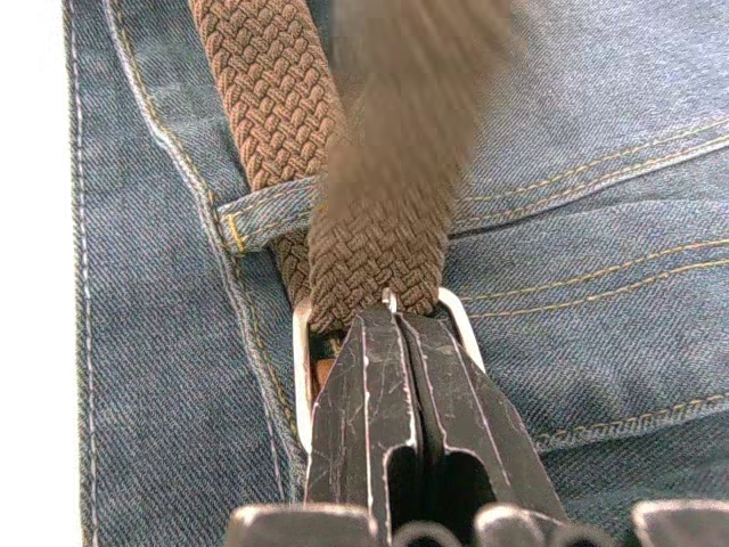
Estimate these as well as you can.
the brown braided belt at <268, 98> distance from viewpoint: 111 mm.
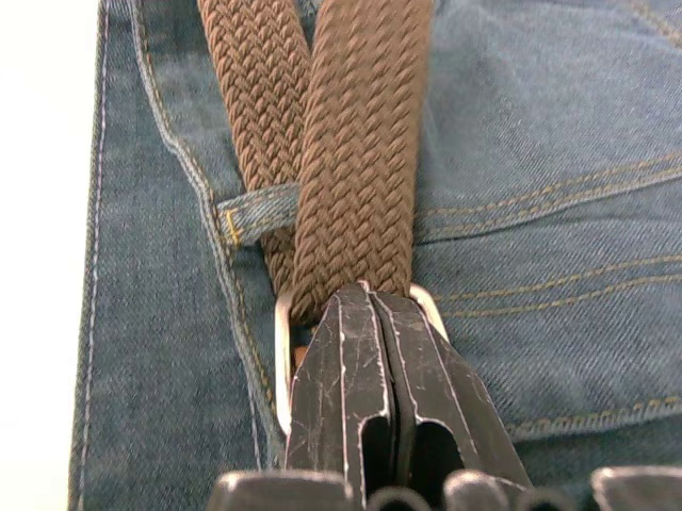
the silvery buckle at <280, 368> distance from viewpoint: 92 mm.
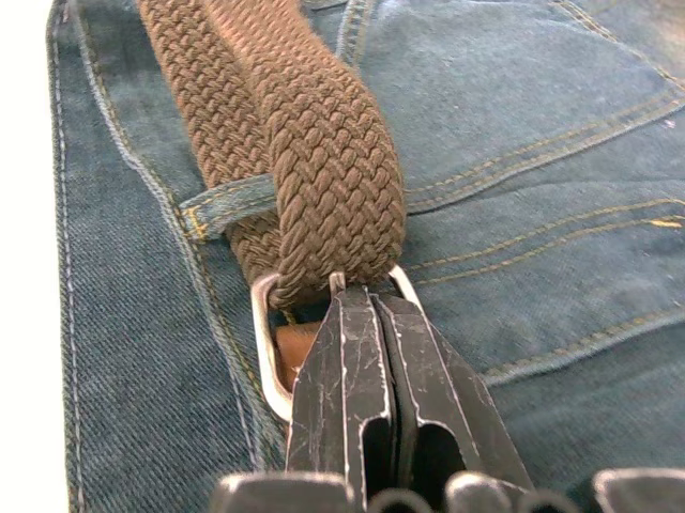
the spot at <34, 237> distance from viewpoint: 123 mm.
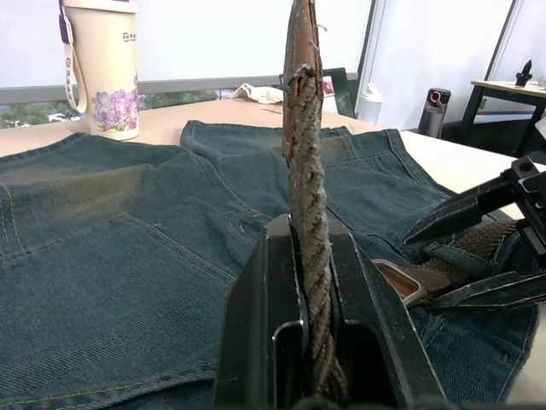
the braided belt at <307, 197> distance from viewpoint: 66 mm.
